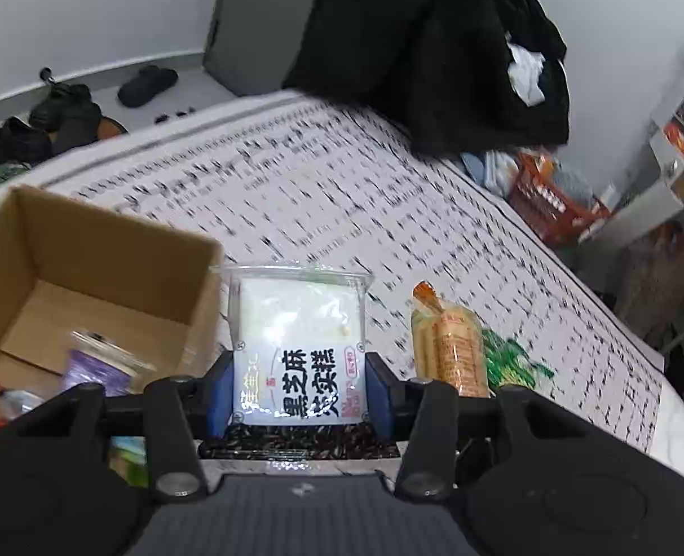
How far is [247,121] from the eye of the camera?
1.504ft

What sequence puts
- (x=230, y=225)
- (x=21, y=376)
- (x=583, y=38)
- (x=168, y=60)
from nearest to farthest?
(x=21, y=376) → (x=230, y=225) → (x=583, y=38) → (x=168, y=60)

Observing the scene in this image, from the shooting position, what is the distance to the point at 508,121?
0.596 metres

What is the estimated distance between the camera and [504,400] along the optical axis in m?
0.091

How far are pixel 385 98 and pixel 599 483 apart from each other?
0.551 metres

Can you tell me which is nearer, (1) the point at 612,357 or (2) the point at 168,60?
(1) the point at 612,357

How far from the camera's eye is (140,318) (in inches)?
10.71

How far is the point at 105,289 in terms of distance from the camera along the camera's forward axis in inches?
10.20

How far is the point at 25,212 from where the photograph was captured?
210 millimetres

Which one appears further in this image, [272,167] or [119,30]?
[119,30]

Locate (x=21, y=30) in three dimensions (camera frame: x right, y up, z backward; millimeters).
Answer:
(-864, 682, -746)

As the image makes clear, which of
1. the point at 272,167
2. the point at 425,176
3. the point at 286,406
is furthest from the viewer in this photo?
the point at 425,176

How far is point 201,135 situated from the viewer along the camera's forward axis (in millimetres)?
420

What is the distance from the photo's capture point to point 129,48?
1.099 meters

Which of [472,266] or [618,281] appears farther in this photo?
[618,281]

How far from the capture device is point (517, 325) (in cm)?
41.0

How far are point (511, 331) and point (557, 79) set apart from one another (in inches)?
19.31

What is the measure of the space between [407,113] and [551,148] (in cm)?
35.2

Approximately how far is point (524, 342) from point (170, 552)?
0.413m

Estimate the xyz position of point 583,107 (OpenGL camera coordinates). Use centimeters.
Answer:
(53.6, 35.8, -75.1)

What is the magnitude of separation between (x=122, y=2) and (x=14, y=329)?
1214 millimetres

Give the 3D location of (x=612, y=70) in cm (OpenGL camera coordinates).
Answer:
(58.4, 42.2, -67.1)

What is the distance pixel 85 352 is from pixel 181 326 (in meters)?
0.076
